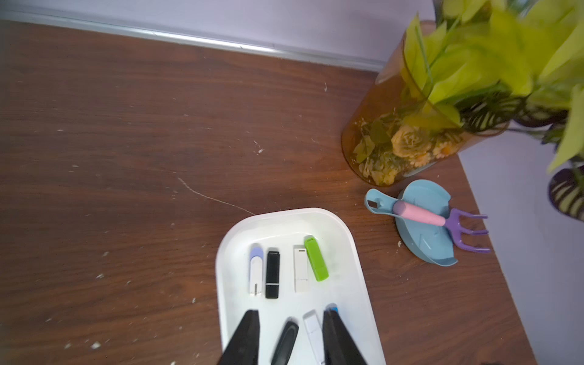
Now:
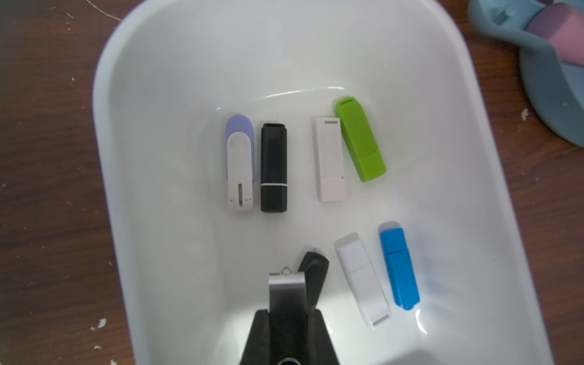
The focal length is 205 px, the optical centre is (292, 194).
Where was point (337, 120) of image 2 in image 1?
[304, 250]
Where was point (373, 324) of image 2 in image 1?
[320, 363]
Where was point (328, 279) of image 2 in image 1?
[298, 337]
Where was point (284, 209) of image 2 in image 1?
[277, 297]
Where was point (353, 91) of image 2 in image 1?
[313, 234]
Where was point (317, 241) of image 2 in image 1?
[294, 313]
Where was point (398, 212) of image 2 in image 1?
[334, 298]
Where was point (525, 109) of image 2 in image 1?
[399, 241]
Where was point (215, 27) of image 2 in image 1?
[258, 224]
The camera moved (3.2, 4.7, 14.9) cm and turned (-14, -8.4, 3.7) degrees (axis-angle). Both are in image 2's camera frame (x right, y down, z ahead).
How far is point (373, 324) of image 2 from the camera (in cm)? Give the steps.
In image 1: (320, 363)
Lens distortion: small, but non-square pixels can throw off triangulation
Estimated depth ≈ 14.3 cm
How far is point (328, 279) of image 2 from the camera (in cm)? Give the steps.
In image 1: (298, 337)
Lens distortion: small, but non-square pixels can throw off triangulation
Estimated depth ≈ 14.2 cm
